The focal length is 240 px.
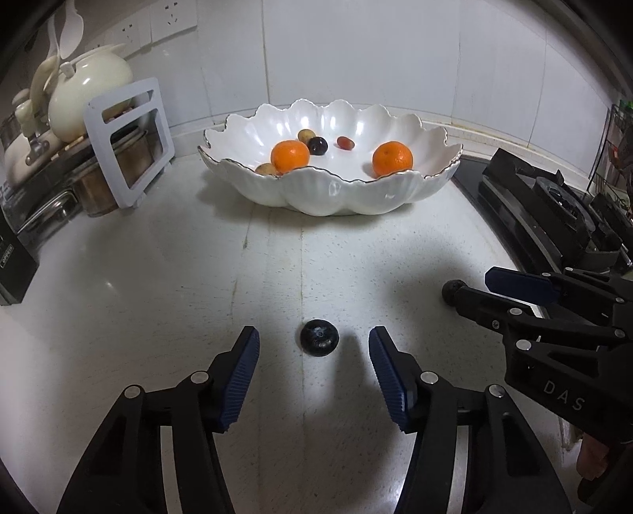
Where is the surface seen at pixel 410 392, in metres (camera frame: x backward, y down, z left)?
(-0.067, 0.041, -0.032)

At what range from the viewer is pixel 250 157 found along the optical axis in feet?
0.89

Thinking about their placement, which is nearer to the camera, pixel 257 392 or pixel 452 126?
pixel 257 392

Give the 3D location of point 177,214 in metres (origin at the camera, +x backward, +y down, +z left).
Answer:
(-0.242, -0.060, 0.155)

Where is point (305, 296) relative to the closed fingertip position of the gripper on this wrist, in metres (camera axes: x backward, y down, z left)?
(-0.036, -0.015, 0.005)

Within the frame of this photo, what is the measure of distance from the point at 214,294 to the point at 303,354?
0.08 meters

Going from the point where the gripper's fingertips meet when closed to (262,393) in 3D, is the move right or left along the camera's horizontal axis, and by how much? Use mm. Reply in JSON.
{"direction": "left", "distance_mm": 29}

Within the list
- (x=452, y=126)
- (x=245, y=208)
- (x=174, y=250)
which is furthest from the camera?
(x=452, y=126)

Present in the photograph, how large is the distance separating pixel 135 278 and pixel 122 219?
14.2 cm

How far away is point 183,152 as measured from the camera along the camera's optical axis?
0.37 meters

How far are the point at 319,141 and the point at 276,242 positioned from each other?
172 millimetres

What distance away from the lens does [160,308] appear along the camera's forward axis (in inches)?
6.30

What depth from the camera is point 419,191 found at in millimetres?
175

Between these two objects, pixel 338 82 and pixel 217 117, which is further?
pixel 217 117

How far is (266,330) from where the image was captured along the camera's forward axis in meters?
0.15

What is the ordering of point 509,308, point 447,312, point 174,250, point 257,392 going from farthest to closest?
point 174,250 > point 447,312 > point 257,392 > point 509,308

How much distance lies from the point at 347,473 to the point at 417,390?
0.229ft

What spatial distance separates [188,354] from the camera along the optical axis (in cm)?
13.7

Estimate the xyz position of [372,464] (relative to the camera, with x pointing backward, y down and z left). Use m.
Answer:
(-0.092, 0.102, -0.031)

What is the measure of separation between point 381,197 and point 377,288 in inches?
2.59

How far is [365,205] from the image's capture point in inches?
6.91

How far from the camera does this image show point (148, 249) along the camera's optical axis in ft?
0.67

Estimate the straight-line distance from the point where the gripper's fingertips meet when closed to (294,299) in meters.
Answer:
0.04

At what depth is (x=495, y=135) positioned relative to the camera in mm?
358

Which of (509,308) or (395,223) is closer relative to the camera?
(509,308)

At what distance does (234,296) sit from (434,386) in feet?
0.46

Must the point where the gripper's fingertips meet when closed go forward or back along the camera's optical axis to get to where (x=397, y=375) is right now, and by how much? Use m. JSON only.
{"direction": "back", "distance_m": 0.055}
